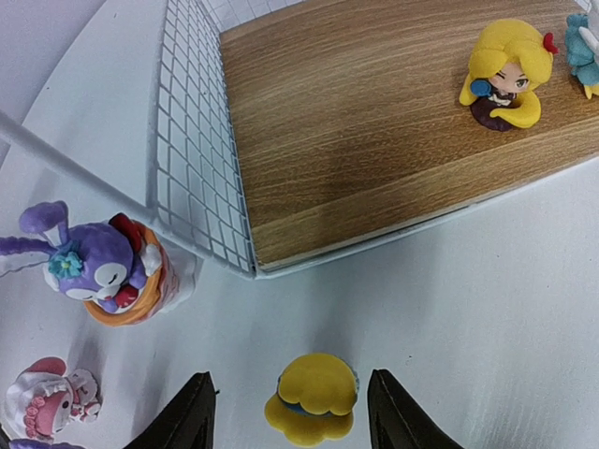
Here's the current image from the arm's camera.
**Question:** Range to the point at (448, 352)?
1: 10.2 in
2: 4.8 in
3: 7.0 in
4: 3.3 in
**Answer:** 2

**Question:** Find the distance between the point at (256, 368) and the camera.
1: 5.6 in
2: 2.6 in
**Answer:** 1

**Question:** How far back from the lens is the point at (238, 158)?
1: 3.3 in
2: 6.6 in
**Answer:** 2

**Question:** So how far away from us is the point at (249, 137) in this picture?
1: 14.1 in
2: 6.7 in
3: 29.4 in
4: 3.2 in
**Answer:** 2

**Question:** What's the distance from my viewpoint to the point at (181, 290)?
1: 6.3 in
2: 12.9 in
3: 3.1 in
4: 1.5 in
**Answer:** 1

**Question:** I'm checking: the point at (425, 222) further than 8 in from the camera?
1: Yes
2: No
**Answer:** 2

